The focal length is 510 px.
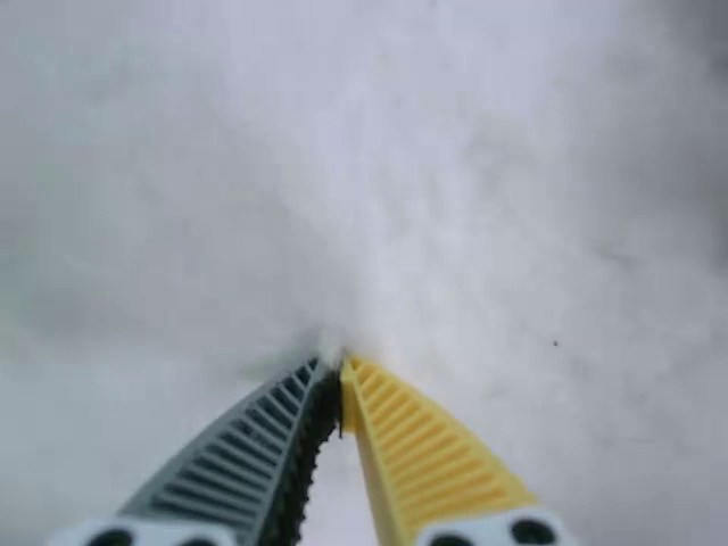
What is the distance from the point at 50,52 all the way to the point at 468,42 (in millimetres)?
88

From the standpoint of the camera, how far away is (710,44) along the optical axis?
10.4cm

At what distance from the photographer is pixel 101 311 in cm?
12.7

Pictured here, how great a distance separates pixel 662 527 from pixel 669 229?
87mm

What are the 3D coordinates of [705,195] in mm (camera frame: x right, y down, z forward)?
(76, -18, 114)

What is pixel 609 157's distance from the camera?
4.39 inches

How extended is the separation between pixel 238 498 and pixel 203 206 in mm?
63

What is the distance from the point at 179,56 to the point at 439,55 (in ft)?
0.179

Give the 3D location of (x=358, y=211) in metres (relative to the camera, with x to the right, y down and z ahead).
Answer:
(-0.001, -0.015, 0.116)

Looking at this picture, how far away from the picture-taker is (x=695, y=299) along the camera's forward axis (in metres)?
0.120

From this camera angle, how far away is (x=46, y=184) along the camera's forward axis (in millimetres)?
119

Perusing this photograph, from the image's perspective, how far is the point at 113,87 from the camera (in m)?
0.111

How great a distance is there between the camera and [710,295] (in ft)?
0.391

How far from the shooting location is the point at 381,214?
11.5 centimetres

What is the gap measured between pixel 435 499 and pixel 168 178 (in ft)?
0.287

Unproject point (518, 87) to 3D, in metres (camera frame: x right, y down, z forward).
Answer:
(0.032, -0.039, 0.106)

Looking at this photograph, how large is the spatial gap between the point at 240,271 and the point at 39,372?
61 mm

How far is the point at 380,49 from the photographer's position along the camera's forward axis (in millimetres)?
105
